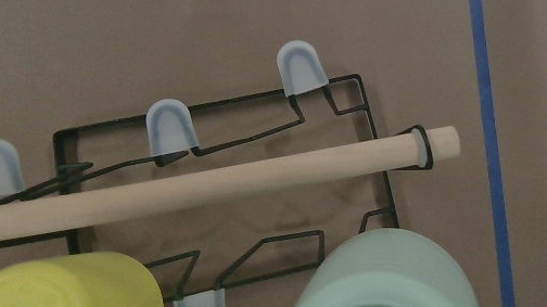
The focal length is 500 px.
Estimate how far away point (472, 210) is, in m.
0.385
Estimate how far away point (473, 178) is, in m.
0.389
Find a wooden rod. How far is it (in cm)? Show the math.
Location: (215, 183)
Edges: (207, 170), (213, 203)
Apparent size = √((213 − 207)² + (203 − 170)²) = 34 px
Actual size ≈ 1.3 cm
Depth = focal length × actual size / apparent size = 500 × 1.3 / 34 = 19.1 cm
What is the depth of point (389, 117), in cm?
39.4
